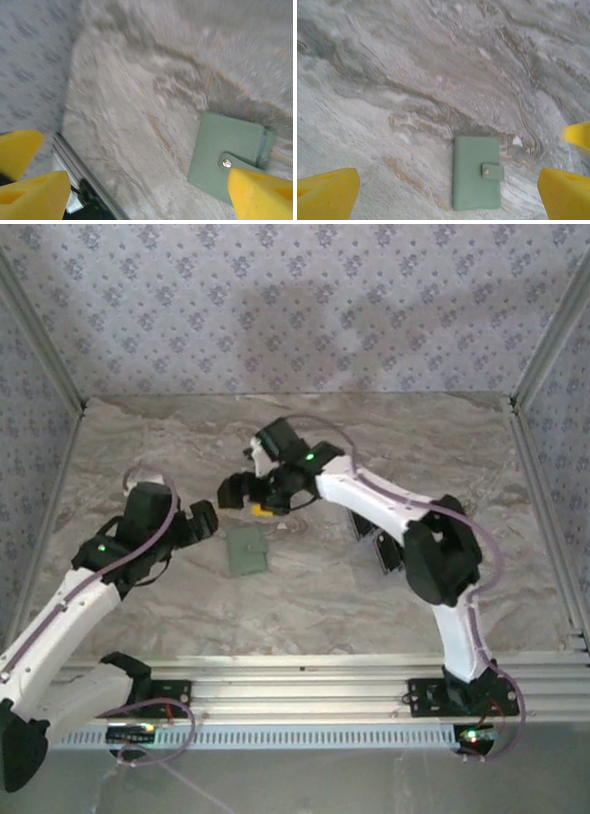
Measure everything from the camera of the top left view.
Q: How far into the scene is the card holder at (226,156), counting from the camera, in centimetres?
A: It's 20.7 centimetres away.
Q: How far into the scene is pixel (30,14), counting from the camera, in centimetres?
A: It's 42.4 centimetres away.
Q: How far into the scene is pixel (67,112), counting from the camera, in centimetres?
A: It's 52.7 centimetres away.
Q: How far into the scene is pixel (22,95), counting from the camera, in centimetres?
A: It's 49.0 centimetres away.
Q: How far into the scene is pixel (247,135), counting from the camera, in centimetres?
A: It's 19.9 centimetres away.
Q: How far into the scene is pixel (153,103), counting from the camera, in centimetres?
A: It's 30.2 centimetres away.
